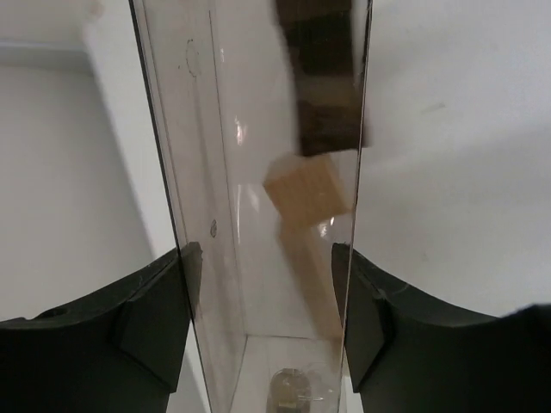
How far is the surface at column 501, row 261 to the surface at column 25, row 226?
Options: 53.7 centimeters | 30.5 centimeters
53.7 centimeters
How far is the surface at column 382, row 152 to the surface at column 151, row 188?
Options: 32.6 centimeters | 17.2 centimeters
32.6 centimeters
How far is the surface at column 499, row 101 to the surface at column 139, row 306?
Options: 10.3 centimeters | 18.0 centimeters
18.0 centimeters
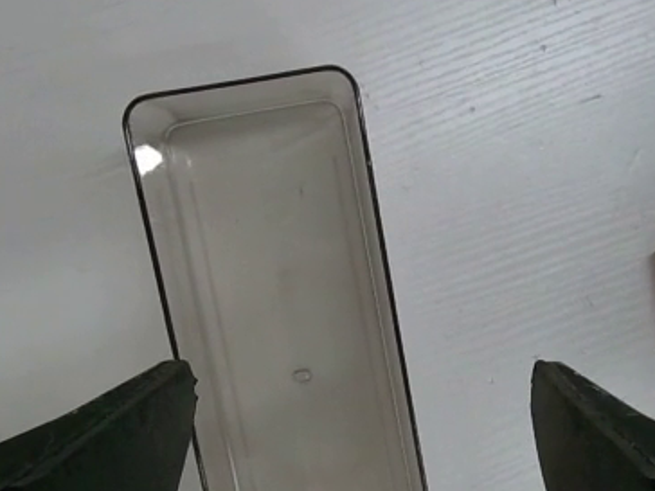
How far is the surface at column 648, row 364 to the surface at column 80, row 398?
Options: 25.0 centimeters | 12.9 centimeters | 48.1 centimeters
25.0 centimeters
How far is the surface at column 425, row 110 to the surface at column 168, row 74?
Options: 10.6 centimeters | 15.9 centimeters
10.6 centimeters
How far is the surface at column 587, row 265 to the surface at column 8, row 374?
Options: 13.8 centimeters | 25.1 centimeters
25.1 centimeters
